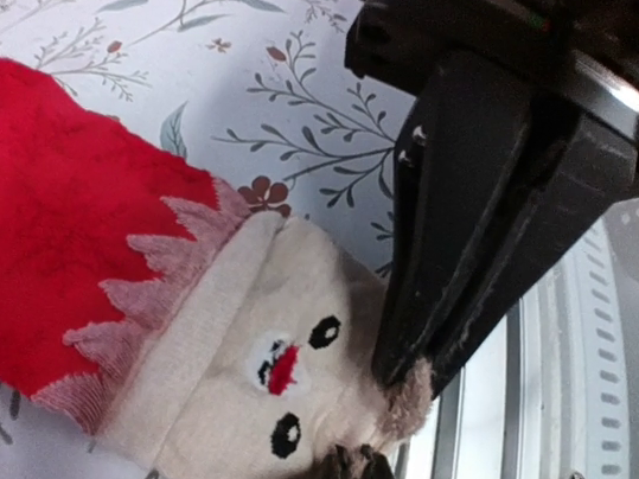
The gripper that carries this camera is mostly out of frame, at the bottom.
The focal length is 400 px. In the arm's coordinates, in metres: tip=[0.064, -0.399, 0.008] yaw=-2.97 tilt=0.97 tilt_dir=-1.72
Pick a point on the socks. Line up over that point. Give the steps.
Socks: at (180, 307)
Where the gripper would land: (342, 469)
Error right in the image ≈ -0.047 m
Error up in the image ≈ 0.035 m
Image right, in the arm's axes = (cos(yaw), sin(yaw)) = (cos(-2.97), sin(-2.97)) = (-0.985, -0.171)
Image up, in the arm's axes = (-sin(yaw), cos(yaw)) = (0.171, -0.985)
Move = error right * image right + error up * image up = -0.047 * (-0.985, -0.171) + 0.035 * (0.171, -0.985) = (0.052, -0.026) m
New position = tip + move = (0.064, -0.399) + (0.052, -0.026) = (0.116, -0.425) m
Distance to move = sqrt(0.052^2 + (-0.026)^2) = 0.058 m
Lined up before the move (within 0.02 m)? 0.058 >= 0.02, so no
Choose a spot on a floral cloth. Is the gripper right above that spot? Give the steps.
Floral cloth: at (275, 94)
Where the gripper would land: (342, 469)
Error right in the image ≈ -0.030 m
Error up in the image ≈ 0.131 m
Image right, in the arm's axes = (cos(yaw), sin(yaw)) = (cos(-2.97), sin(-2.97)) = (-0.985, -0.171)
Image up, in the arm's axes = (-sin(yaw), cos(yaw)) = (0.171, -0.985)
Move = error right * image right + error up * image up = -0.030 * (-0.985, -0.171) + 0.131 * (0.171, -0.985) = (0.052, -0.124) m
New position = tip + move = (0.064, -0.399) + (0.052, -0.124) = (0.116, -0.523) m
Distance to move = sqrt(0.052^2 + (-0.124)^2) = 0.134 m
Lined up (within 0.02 m)? 0.134 >= 0.02, so no
